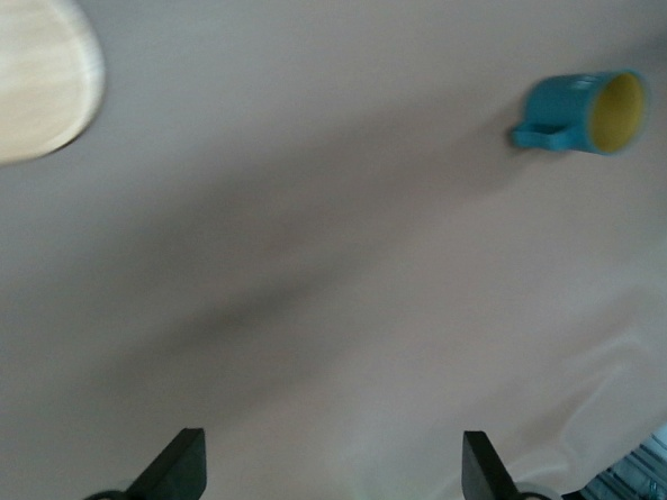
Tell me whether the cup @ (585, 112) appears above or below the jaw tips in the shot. above
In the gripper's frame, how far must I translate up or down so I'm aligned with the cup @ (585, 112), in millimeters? 192 millimeters up
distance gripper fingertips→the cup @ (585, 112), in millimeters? roughly 390 millimeters
